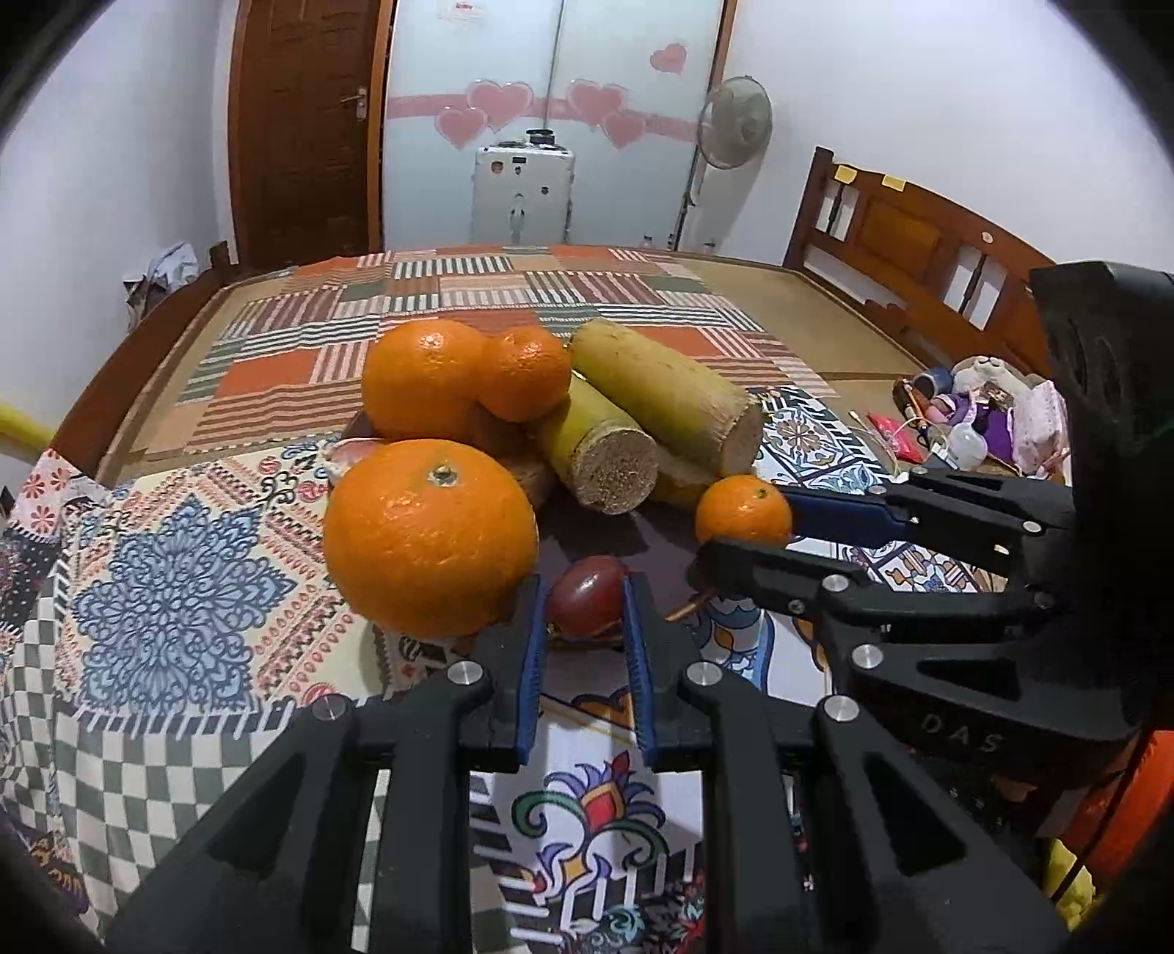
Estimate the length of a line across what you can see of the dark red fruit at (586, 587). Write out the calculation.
Physical span ~ 2.3 cm
Edges: (580, 639), (590, 557)
Apparent span = sqrt((590 - 580)**2 + (639 - 557)**2) = 83 px
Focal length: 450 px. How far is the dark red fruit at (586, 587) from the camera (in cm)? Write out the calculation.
Depth = focal length * physical span / apparent span = 450 * 2.3 / 83 = 12.5 cm
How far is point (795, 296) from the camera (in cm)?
120.8
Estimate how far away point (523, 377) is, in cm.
15.9
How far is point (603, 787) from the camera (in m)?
0.119
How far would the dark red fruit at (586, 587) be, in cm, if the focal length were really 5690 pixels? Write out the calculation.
Depth = focal length * physical span / apparent span = 5690 * 2.3 / 83 = 157.7 cm
